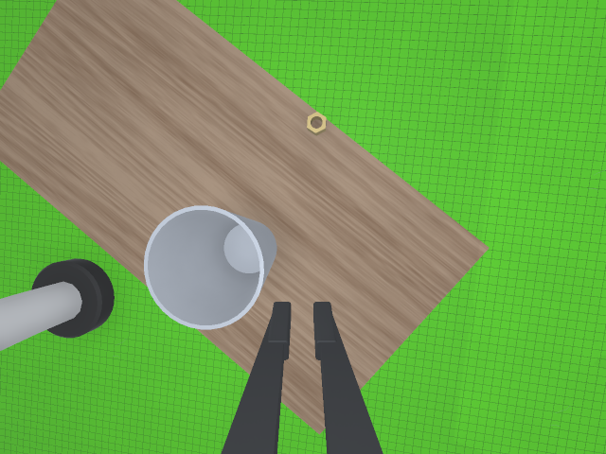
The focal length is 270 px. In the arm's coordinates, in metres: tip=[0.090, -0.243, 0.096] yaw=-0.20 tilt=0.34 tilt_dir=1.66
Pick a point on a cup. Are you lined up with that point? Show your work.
Cup: pixel (207, 266)
Where the gripper would land: (317, 257)
Error right in the picture ~ -0.106 m
Error up in the picture ~ -0.003 m
Picture right, in the arm's axes = (cos(yaw), sin(yaw)) = (cos(-0.20), sin(-0.20)) = (0.980, -0.199)
Picture up, in the arm's axes = (-sin(yaw), cos(yaw)) = (0.199, 0.980)
Move = error right * picture right + error up * picture up = -0.106 * (0.980, -0.199) + (-0.003) * (0.199, 0.980) = (-0.104, 0.018) m
New position = tip + move = (0.090, -0.243) + (-0.104, 0.018) = (-0.014, -0.225) m
Length of the move = sqrt((-0.104)**2 + 0.018**2) = 0.106 m
Lined up (within 0.02 m)? 0.106 >= 0.02, so no
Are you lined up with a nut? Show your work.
Nut: pixel (316, 117)
Where the gripper would land: (317, 257)
Error right in the picture ~ 0.000 m
Error up in the picture ~ 0.149 m
Picture right, in the arm's axes = (cos(yaw), sin(yaw)) = (cos(-0.20), sin(-0.20)) = (0.980, -0.199)
Picture up, in the arm's axes = (-sin(yaw), cos(yaw)) = (0.199, 0.980)
Move = error right * picture right + error up * picture up = 0.000 * (0.980, -0.199) + 0.149 * (0.199, 0.980) = (0.030, 0.146) m
New position = tip + move = (0.090, -0.243) + (0.030, 0.146) = (0.120, -0.097) m
Length of the move = sqrt(0.030**2 + 0.146**2) = 0.149 m
Lined up (within 0.02 m)? 0.149 >= 0.02, so no
